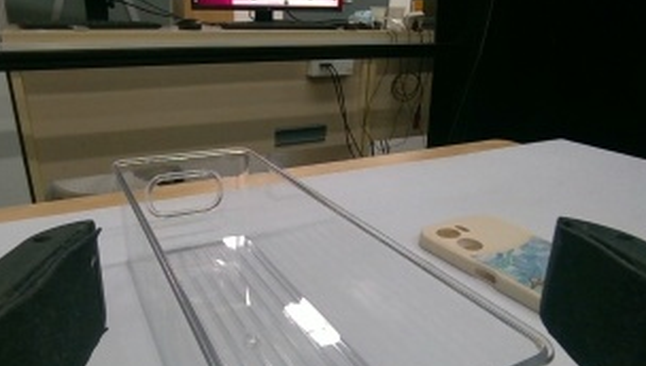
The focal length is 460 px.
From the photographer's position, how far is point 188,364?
17.6 cm

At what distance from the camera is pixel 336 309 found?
26.6 cm

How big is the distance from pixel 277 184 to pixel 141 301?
4.48 inches

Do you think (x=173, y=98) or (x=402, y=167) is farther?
(x=173, y=98)

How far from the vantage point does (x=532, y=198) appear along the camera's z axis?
48.4 cm

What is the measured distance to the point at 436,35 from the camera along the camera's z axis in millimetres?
1568

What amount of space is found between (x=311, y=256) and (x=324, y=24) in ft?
5.636

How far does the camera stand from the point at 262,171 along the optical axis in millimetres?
310

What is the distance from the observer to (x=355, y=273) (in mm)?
236

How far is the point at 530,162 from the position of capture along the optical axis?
605mm

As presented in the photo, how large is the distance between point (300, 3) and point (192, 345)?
188.5 cm

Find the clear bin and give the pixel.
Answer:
(311, 313)

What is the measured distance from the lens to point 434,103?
1.659m

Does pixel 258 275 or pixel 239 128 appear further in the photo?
pixel 239 128

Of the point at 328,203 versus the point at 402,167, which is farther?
the point at 402,167

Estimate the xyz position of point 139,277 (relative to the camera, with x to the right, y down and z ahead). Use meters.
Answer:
(-0.113, 0.058, 0.270)

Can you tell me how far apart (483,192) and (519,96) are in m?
1.068

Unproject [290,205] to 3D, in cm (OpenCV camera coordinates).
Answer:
(-2.1, 1.4, 28.5)
